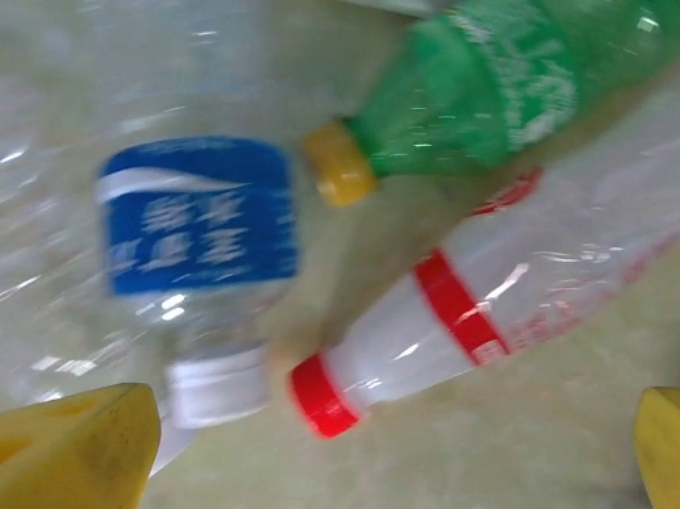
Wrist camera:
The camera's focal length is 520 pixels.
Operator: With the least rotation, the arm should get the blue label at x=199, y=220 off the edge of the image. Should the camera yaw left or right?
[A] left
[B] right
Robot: B
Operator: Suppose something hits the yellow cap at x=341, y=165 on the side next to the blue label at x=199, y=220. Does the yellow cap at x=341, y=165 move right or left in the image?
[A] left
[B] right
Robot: B
